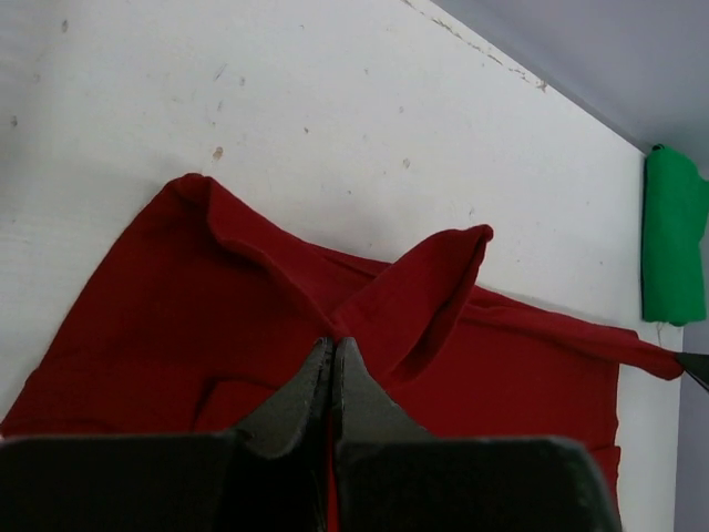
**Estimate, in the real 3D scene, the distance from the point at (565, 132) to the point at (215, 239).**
Roughly 445 mm.

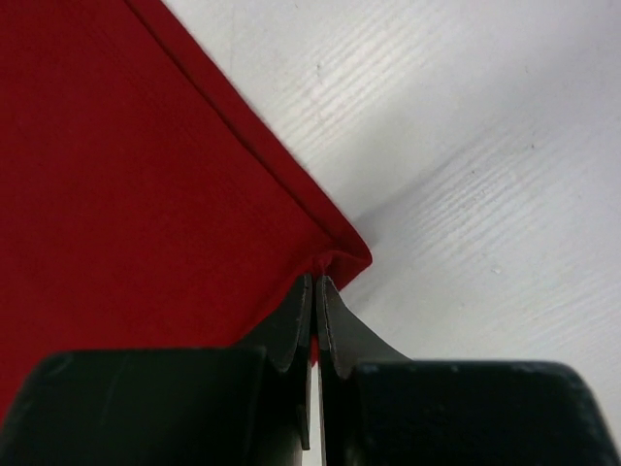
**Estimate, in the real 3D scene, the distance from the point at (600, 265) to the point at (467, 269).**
Roughly 58 mm.

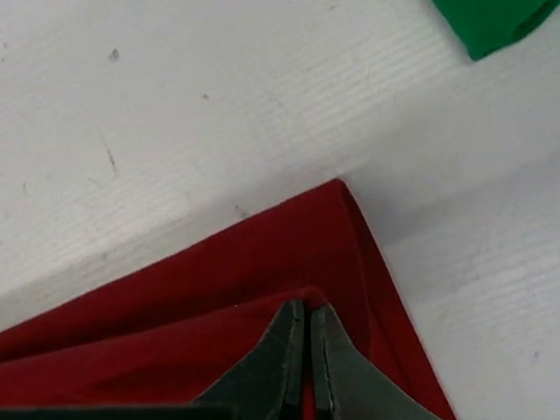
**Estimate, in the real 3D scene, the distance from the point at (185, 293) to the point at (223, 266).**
Roughly 19 mm.

